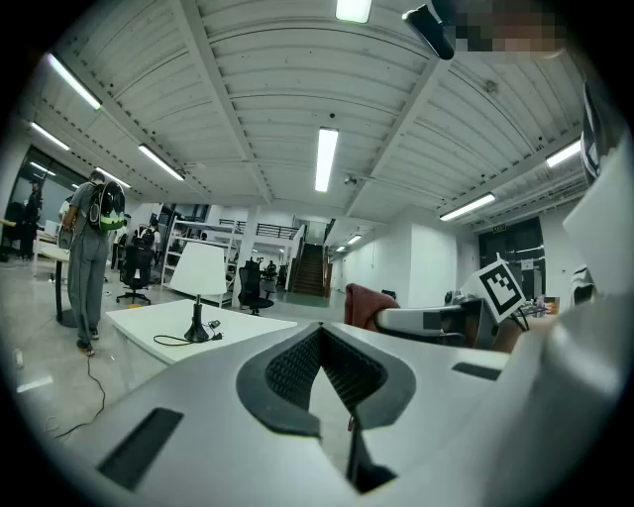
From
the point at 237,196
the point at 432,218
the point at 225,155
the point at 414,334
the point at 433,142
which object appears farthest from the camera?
the point at 237,196

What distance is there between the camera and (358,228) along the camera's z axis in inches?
193.57

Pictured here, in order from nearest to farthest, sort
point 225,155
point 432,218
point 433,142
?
point 433,142
point 225,155
point 432,218

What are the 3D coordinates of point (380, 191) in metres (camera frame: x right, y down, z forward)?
(1.282, -1.218, 2.786)

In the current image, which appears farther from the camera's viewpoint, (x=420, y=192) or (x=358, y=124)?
(x=420, y=192)

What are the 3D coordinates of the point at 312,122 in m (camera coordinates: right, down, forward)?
(-0.066, -1.647, 1.551)

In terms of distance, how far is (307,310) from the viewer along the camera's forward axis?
353.7 cm

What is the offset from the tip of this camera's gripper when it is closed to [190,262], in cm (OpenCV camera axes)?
(-44.9, -1.3, 31.7)

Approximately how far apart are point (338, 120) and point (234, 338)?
7.475 feet

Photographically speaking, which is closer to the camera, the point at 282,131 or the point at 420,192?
the point at 282,131

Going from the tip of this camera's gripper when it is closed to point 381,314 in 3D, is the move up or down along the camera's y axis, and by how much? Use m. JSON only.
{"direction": "down", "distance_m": 0.026}

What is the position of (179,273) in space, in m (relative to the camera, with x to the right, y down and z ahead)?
(-0.465, 0.076, 0.395)

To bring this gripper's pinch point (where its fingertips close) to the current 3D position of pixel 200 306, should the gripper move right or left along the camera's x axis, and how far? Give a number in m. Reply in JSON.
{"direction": "left", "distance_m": 0.462}

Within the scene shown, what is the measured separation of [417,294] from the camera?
2.642 metres

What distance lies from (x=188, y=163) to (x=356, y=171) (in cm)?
323.3

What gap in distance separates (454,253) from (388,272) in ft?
5.562

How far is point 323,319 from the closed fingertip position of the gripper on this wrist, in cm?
375.5

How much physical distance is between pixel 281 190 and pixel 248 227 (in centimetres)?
126.8

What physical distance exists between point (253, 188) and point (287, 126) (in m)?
2.118

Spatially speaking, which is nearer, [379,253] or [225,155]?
[225,155]

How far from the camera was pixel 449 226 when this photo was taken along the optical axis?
115.68 inches

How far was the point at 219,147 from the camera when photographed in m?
1.991

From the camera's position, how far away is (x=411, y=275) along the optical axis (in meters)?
2.705

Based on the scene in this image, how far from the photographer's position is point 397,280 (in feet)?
10.131

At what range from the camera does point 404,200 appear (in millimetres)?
2888

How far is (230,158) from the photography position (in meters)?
2.303

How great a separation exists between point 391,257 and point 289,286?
335.9 cm
